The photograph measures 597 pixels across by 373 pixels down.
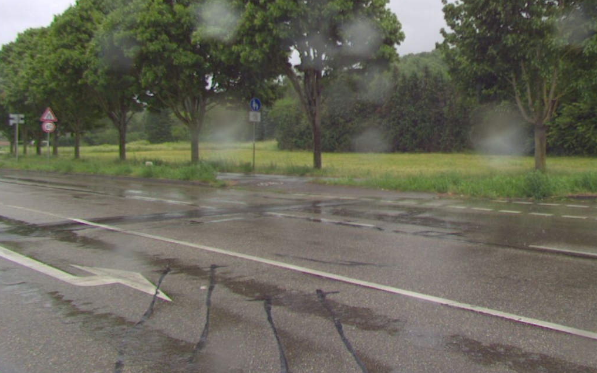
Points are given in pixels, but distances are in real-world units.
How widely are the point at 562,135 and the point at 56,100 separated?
3825cm

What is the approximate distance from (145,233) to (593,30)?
1636 centimetres

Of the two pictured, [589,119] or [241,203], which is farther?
[589,119]

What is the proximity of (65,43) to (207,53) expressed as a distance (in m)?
12.9

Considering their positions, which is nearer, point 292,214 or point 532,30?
point 292,214

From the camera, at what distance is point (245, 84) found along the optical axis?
29436mm

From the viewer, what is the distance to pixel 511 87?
20.4m

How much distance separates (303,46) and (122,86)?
20358 mm

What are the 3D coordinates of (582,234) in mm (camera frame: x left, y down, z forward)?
(-7298, 1235, 14509)

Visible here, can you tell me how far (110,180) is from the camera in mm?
25803

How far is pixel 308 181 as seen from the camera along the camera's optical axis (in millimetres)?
20574

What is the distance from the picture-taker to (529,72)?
771 inches

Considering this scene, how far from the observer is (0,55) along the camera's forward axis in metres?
62.2

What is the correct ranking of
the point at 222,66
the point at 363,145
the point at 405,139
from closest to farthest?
the point at 222,66 → the point at 405,139 → the point at 363,145

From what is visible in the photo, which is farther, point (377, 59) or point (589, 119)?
point (589, 119)

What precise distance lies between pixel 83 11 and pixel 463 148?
3315cm

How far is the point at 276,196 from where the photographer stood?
17.6m

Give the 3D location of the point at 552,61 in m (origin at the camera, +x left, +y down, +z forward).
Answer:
(-8.57, -4.08, 18.71)

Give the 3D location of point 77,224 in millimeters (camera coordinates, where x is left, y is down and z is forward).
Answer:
(3967, 632, 11333)

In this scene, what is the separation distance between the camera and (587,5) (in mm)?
18219

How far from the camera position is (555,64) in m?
20.8

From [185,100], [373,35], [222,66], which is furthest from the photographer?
[185,100]

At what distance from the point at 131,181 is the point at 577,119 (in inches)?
1333
